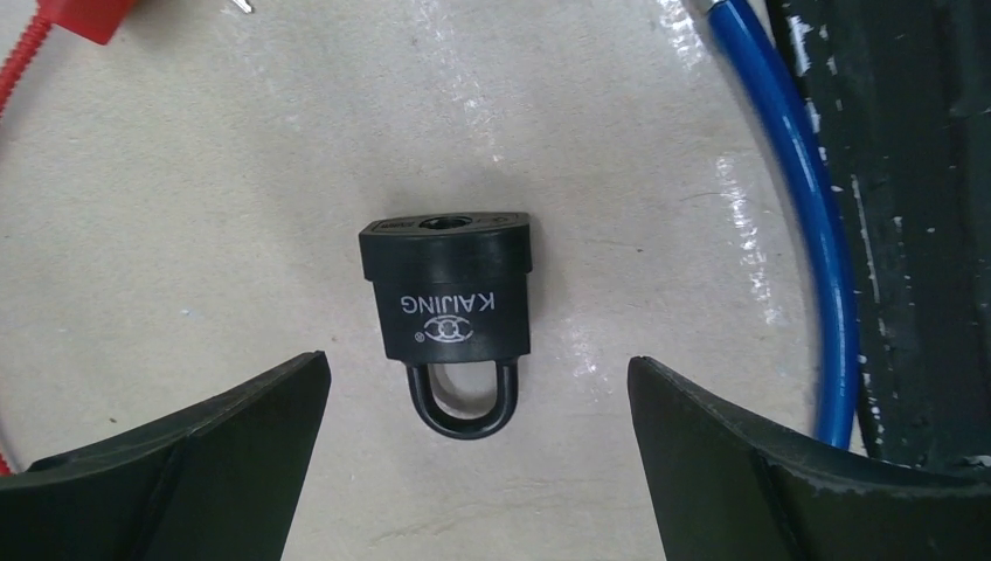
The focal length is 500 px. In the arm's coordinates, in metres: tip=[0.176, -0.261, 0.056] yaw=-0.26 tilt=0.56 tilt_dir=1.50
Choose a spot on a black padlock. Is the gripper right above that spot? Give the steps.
Black padlock: pixel (449, 262)
Spot straight below the gripper: (487, 337)
Gap right in the image ~ -0.011 m
Gap up in the image ~ 0.027 m
Image right, in the arm's axes = (cos(yaw), sin(yaw)) = (cos(-0.26), sin(-0.26)) = (0.966, -0.257)
Image up, in the arm's axes = (-sin(yaw), cos(yaw)) = (0.257, 0.966)
Move = gap right * image right + gap up * image up = -0.011 * (0.966, -0.257) + 0.027 * (0.257, 0.966) = (-0.004, 0.029) m
Goal = tip + move = (0.176, -0.261) + (-0.004, 0.029) = (0.172, -0.232) m
Length of the move = sqrt((-0.004)**2 + 0.029**2) = 0.029 m
Lined up (within 0.02 m)? 0.029 >= 0.02, so no
